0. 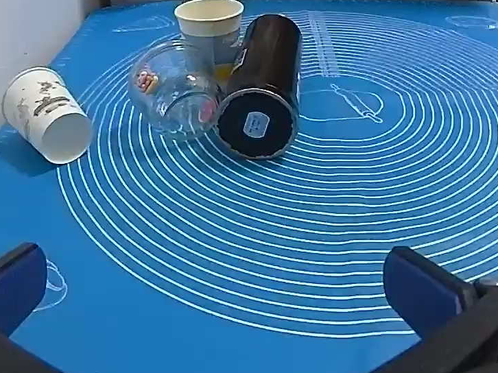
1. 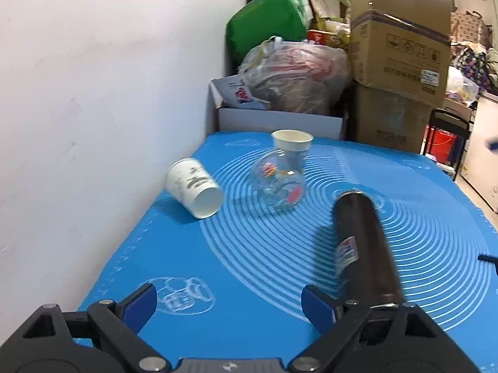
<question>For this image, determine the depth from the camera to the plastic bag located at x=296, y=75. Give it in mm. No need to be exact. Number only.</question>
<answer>677</answer>
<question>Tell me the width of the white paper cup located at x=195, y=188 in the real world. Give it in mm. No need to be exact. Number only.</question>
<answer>59</answer>
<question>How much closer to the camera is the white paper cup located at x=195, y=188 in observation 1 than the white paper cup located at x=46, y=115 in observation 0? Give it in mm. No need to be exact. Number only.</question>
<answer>66</answer>
